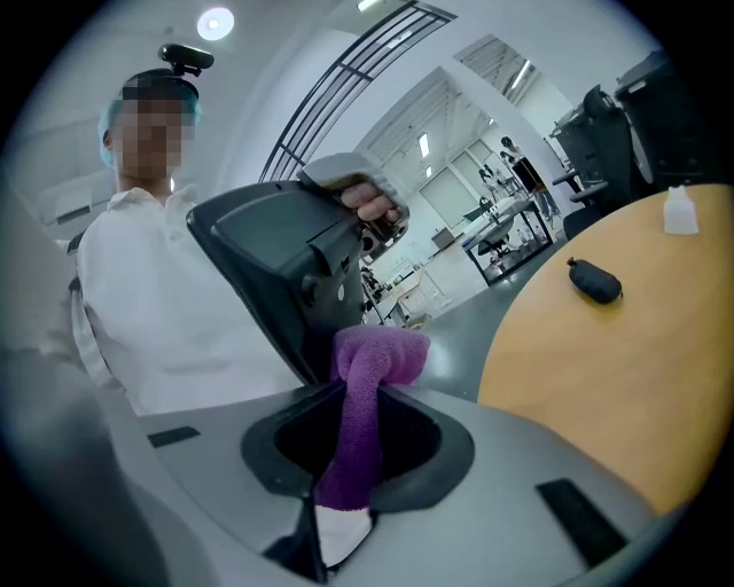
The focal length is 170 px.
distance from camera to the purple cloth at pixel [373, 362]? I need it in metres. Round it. 0.10 m
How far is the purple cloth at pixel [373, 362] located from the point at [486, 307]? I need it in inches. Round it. 79 in
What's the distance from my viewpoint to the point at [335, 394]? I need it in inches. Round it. 4 in
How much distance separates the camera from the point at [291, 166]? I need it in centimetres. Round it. 224 cm
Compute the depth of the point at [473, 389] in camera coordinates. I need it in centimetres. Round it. 103 cm
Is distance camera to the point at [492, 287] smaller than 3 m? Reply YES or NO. YES
